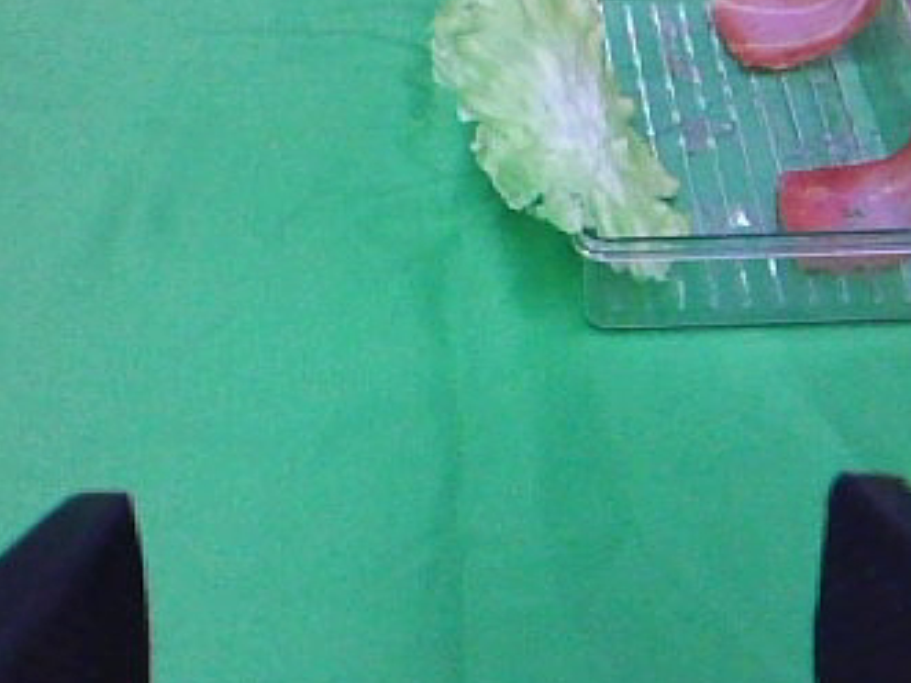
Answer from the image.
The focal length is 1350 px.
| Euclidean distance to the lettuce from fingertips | 33.3cm |
